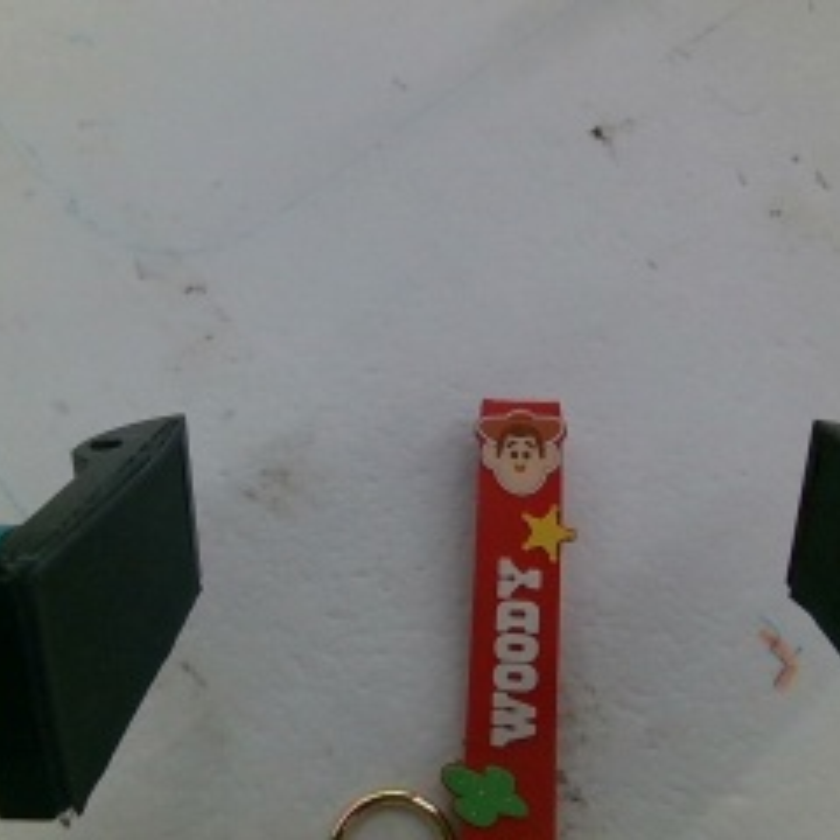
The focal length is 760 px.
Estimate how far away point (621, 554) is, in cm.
15.5
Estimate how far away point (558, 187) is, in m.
0.195
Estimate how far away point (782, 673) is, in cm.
14.5
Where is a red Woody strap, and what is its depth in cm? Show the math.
Pixel: (498, 782)
Opposite edges: (472, 618), (559, 624)
Size in the image = sqrt((559 - 472)^2 + (624 - 618)^2) = 87 px
True size: about 1.6 cm
Depth = focal length * true size / size in the image = 760 * 1.6 / 87 = 14.0 cm
